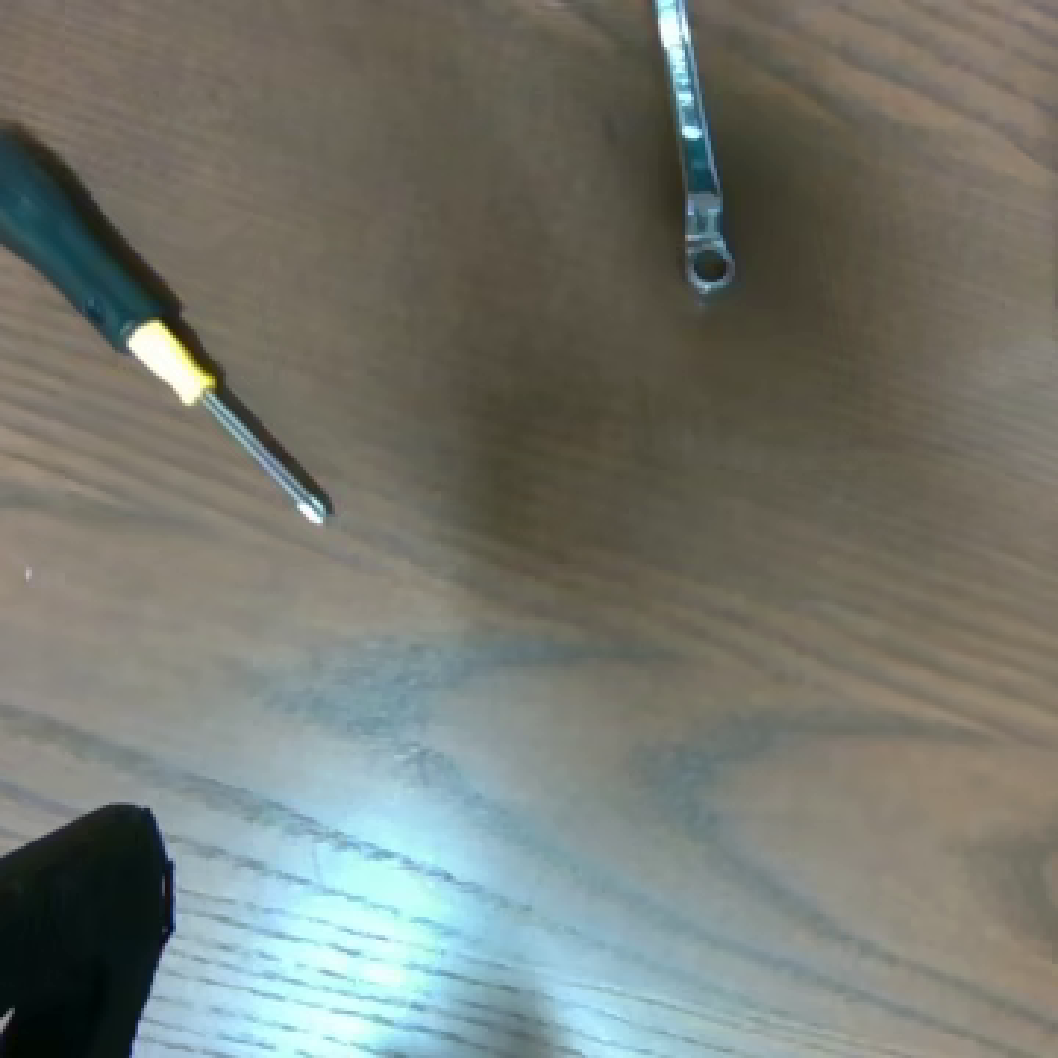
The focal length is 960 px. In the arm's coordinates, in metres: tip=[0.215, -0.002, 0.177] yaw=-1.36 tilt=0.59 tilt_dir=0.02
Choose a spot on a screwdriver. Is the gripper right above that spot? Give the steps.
Screwdriver: at (36, 216)
Where the gripper would land: (550, 720)
Gap right in the picture ≈ -0.146 m
Gap up in the picture ≈ 0.140 m
Picture right, in the arm's axes = (cos(yaw), sin(yaw)) = (cos(-1.36), sin(-1.36)) = (0.209, -0.978)
Picture up, in the arm's axes = (-sin(yaw), cos(yaw)) = (0.978, 0.209)
Move = gap right × picture right + gap up × picture up = -0.146 × (0.209, -0.978) + 0.140 × (0.978, 0.209) = (0.106, 0.172) m
Target = tip + move = (0.215, -0.002) + (0.106, 0.172) = (0.321, 0.170) m
Distance to move = √(0.106² + 0.172²) = 0.202 m
Lined up (within 0.02 m)? 0.202 ≥ 0.02, so no
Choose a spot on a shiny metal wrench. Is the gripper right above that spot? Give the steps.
Shiny metal wrench: at (709, 260)
Where the gripper would land: (550, 720)
Gap right in the picture ≈ 0.047 m
Gap up in the picture ≈ 0.142 m
Picture right, in the arm's axes = (cos(yaw), sin(yaw)) = (cos(-1.36), sin(-1.36)) = (0.209, -0.978)
Picture up, in the arm's axes = (-sin(yaw), cos(yaw)) = (0.978, 0.209)
Move = gap right × picture right + gap up × picture up = 0.047 × (0.209, -0.978) + 0.142 × (0.978, 0.209) = (0.149, -0.016) m
Target = tip + move = (0.215, -0.002) + (0.149, -0.016) = (0.364, -0.018) m
Distance to move = √(0.149² + (-0.016)²) = 0.150 m
Lined up (within 0.02 m)? 0.150 ≥ 0.02, so no
